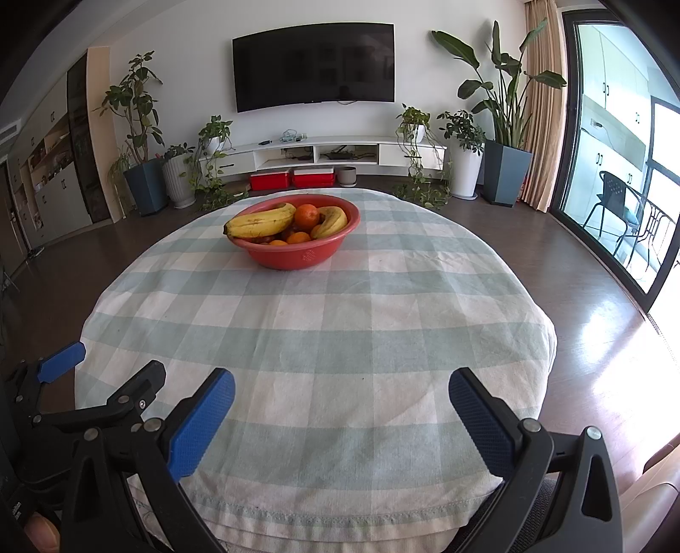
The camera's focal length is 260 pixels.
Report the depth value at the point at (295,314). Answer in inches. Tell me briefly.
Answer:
The estimated depth of the point at (295,314) from the camera is 11.1 inches.
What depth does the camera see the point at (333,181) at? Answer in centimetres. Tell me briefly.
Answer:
Looking through the camera, the point at (333,181) is about 205.1 centimetres away.
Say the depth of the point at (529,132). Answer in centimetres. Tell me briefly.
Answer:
The point at (529,132) has a depth from the camera of 153.7 centimetres.
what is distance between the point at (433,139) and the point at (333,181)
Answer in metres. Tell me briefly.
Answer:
The 3D distance between the point at (433,139) and the point at (333,181) comes to 0.924 metres.
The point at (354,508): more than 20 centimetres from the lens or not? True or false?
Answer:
false
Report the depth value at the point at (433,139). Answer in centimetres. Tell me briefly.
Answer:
The point at (433,139) has a depth from the camera of 175.3 centimetres.
